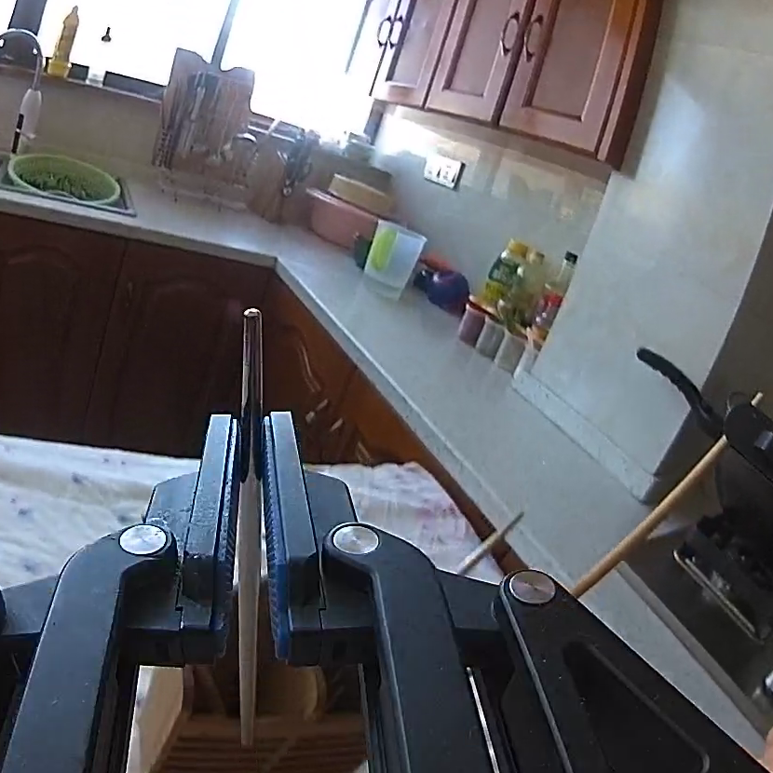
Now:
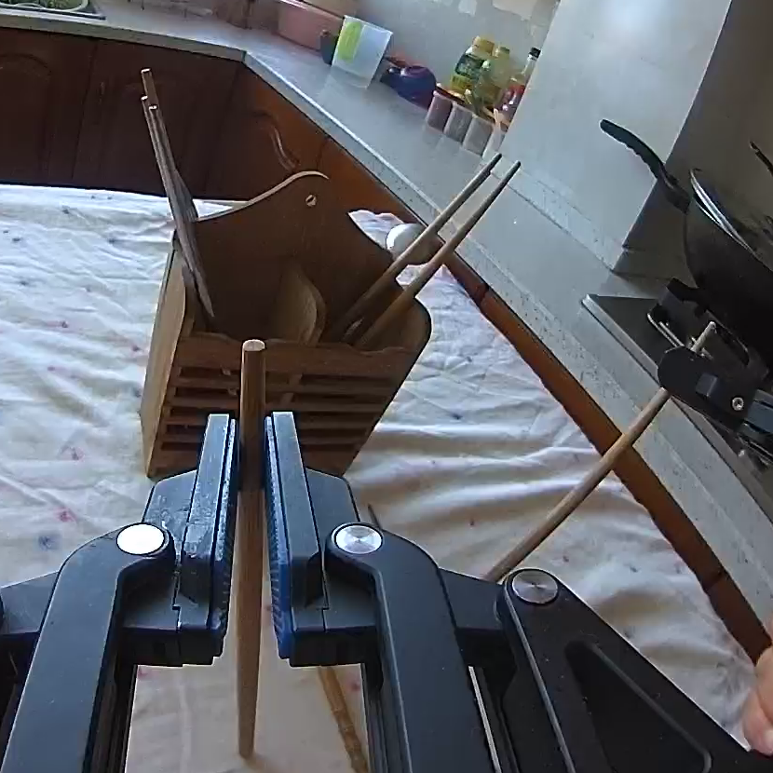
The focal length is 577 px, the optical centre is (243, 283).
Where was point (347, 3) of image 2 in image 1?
[382, 199]
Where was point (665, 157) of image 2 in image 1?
[701, 383]
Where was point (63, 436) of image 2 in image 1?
hidden
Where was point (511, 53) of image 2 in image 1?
[546, 258]
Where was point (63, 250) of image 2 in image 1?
[71, 528]
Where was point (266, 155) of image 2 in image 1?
[292, 374]
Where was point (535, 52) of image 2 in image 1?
[570, 257]
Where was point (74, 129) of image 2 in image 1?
[100, 328]
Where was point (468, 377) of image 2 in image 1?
hidden
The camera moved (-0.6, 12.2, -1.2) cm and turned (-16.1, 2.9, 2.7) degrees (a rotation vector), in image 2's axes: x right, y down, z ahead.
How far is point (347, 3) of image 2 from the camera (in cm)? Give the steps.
In image 1: (382, 199)
Lens distortion: too large to triangulate
Estimated depth: about 167.6 cm
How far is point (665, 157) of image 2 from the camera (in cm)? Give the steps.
In image 1: (701, 383)
Lens distortion: too large to triangulate
Estimated depth: about 70.3 cm
